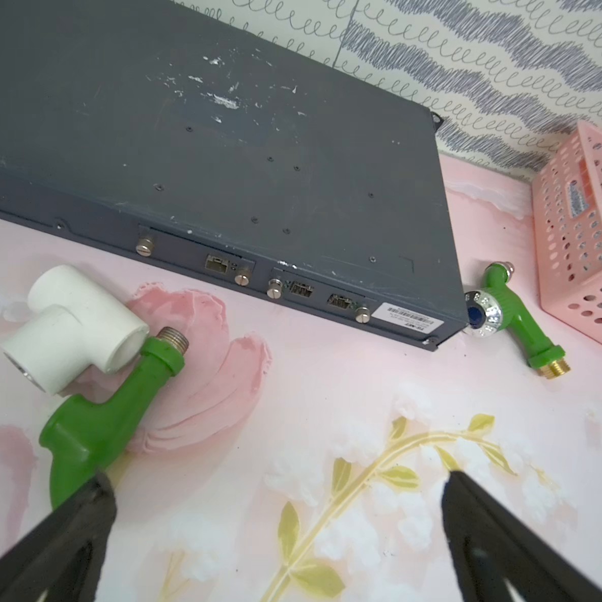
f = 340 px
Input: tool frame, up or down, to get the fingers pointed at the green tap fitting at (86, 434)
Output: Down.
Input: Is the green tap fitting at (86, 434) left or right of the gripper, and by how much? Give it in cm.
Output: Left: 9.8cm.
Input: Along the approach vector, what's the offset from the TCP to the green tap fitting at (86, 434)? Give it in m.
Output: Around 0.064m.
